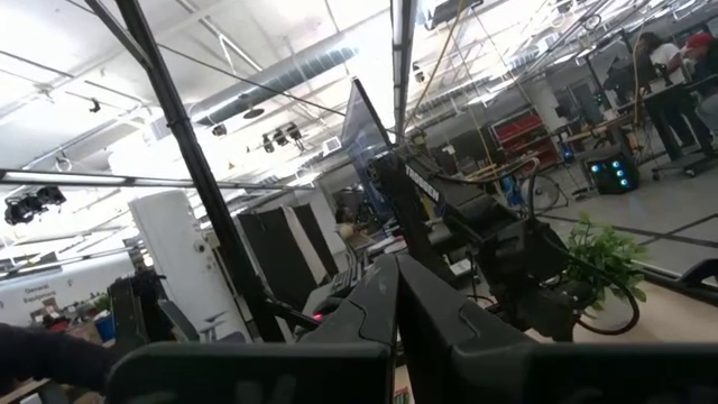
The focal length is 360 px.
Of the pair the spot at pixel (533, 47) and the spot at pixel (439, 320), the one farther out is the spot at pixel (533, 47).
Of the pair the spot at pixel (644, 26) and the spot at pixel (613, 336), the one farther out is the spot at pixel (644, 26).
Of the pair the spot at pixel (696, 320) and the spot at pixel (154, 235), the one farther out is the spot at pixel (154, 235).
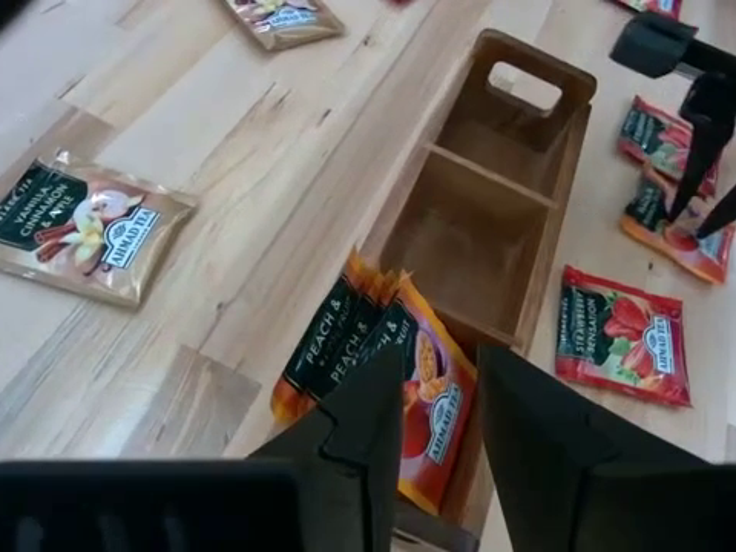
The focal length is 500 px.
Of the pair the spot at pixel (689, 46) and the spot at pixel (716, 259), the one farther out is the spot at pixel (716, 259).
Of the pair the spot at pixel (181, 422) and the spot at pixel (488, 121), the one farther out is the spot at pixel (488, 121).
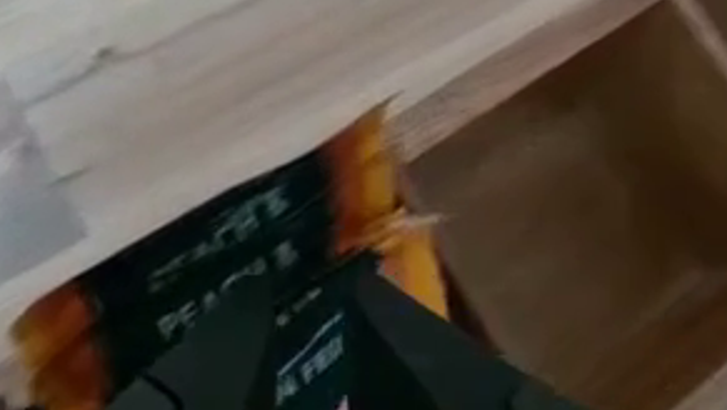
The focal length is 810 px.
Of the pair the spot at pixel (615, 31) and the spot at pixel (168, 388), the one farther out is the spot at pixel (615, 31).
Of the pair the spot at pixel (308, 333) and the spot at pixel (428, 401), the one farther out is the spot at pixel (308, 333).
